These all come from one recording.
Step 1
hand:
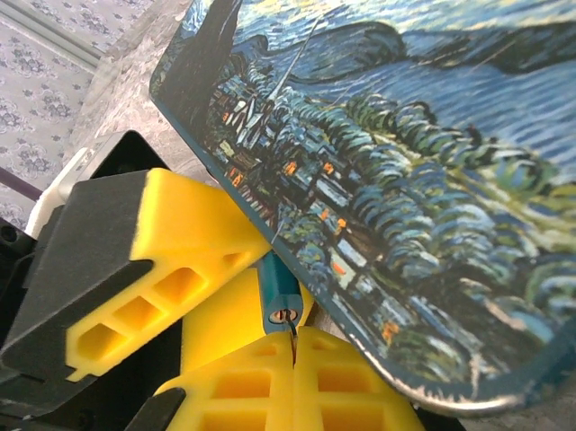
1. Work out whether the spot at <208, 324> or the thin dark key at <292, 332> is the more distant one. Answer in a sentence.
Of the two, the spot at <208, 324> and the thin dark key at <292, 332>, the farther is the spot at <208, 324>.
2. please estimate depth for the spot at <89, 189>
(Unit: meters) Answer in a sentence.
In this image, the depth of the spot at <89, 189> is roughly 0.108 metres.
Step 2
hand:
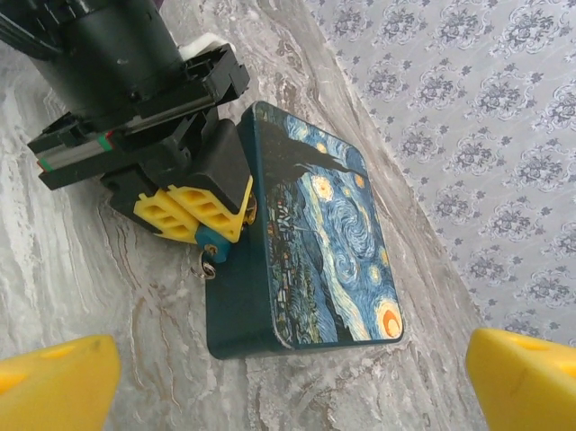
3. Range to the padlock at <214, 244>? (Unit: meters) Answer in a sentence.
From the lens, the padlock at <214, 244> is about 0.212 metres away.
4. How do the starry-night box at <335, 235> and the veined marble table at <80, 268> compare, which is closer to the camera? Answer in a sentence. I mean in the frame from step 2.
Weighing the starry-night box at <335, 235> against the veined marble table at <80, 268> for camera distance, the nearer is the veined marble table.
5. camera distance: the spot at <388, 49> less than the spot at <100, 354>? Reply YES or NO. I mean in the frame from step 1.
YES
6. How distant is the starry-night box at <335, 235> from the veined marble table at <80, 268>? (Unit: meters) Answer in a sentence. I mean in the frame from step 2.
distance from the veined marble table at <80, 268> to the starry-night box at <335, 235> is roughly 0.163 metres
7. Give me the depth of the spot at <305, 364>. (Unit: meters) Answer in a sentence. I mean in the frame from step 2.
The spot at <305, 364> appears at a camera distance of 0.286 metres.
